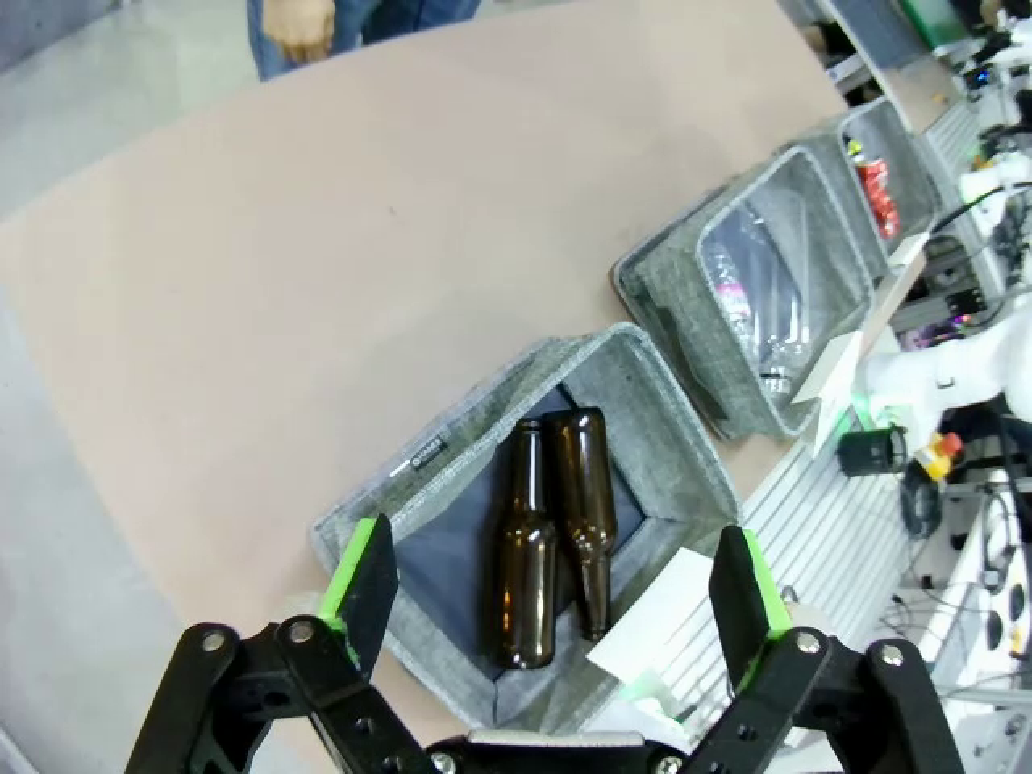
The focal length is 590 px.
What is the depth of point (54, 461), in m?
0.984
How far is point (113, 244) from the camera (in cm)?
38.0
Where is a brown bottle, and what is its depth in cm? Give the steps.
Position in the image: (528, 539)
Edge pixels: (524, 668), (531, 420)
Size in pixels = sqrt((531 - 524)**2 + (668 - 420)**2) = 248 px
Physical size ~ 20.5 cm
Distance from the camera = focal length * physical size / size in pixels = 590 * 20.5 / 248 = 48.8 cm
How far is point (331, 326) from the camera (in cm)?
44.9
